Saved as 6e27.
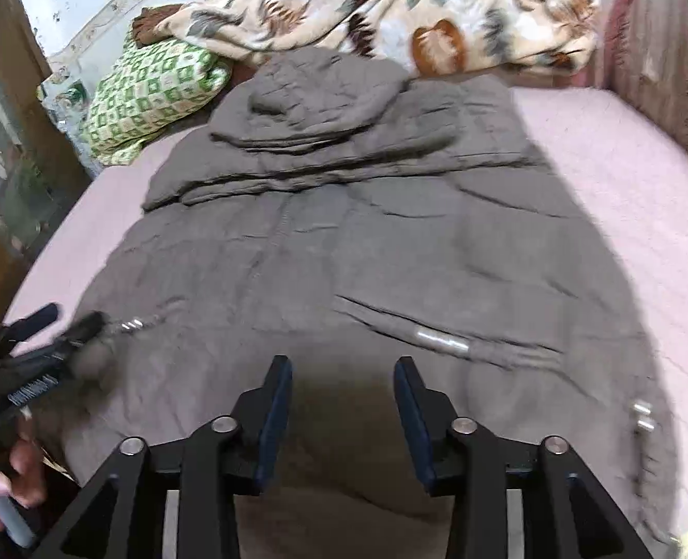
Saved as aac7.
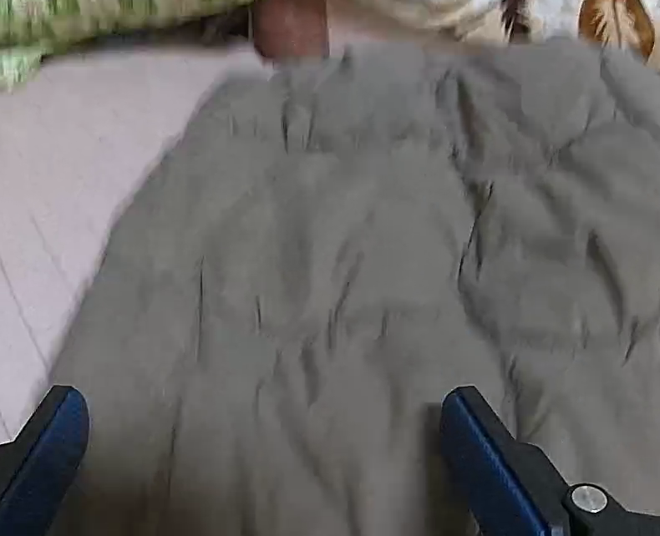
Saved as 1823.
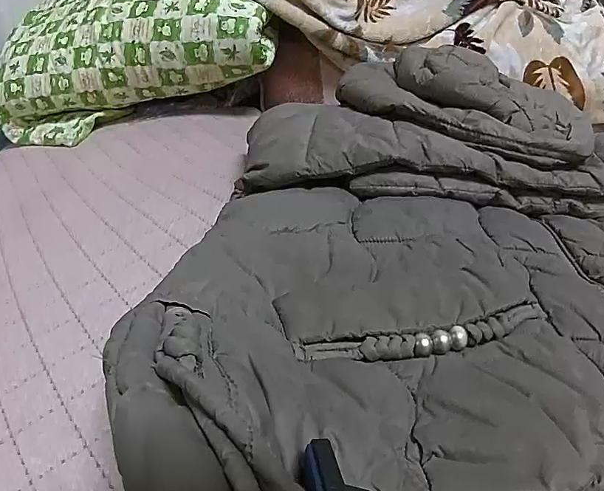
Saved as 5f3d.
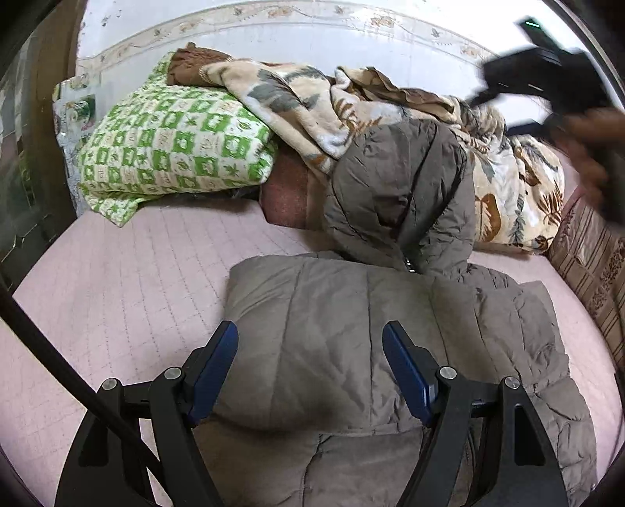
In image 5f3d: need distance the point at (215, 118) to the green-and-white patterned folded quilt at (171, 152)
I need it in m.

0.095m

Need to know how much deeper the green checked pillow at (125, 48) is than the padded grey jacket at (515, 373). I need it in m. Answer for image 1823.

0.424m

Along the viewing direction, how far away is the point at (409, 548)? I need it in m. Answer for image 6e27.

0.100m

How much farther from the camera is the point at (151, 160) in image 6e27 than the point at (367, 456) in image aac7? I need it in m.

0.472m

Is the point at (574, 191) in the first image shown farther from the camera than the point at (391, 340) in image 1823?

yep

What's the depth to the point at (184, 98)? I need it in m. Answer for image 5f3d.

0.332m

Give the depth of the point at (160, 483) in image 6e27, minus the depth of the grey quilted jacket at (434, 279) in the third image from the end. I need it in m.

-0.105m

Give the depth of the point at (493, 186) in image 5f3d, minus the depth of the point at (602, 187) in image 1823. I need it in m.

0.068m

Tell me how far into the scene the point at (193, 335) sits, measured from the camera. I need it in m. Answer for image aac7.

0.154m

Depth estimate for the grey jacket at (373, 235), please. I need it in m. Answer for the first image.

0.229m

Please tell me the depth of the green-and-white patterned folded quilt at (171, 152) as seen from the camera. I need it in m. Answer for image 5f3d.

0.327m

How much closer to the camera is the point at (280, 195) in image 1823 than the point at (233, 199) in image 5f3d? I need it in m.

0.149m

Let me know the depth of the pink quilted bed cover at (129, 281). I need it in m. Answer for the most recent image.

0.288m

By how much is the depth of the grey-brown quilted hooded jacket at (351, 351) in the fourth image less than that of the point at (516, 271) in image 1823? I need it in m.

0.069m

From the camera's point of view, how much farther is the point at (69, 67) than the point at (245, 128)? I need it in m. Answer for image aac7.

0.320m

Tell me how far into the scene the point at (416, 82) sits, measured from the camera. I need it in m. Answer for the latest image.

0.522m

